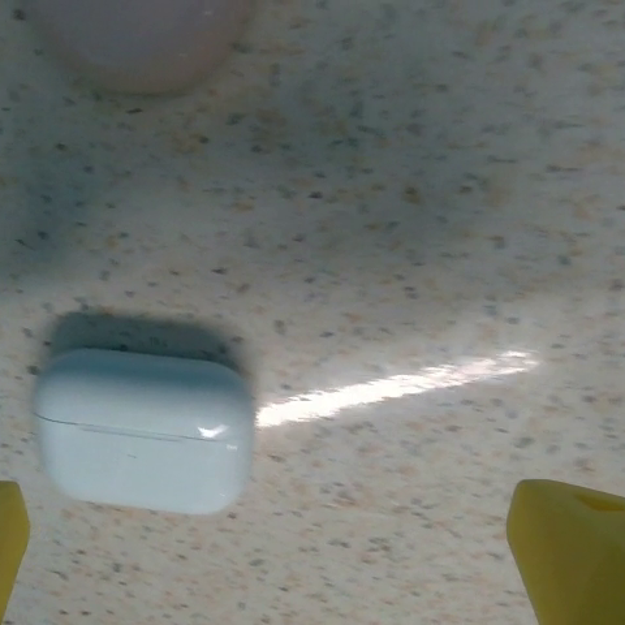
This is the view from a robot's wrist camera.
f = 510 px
As the crow flies, the blurred pinkish case at x=137, y=39 to the white charging case at x=143, y=430 is 88 mm.
Seen from the camera, of the blurred pinkish case at x=137, y=39 and the white charging case at x=143, y=430 the further one is the white charging case.
In reality, the white charging case at x=143, y=430 is 56 mm wide.
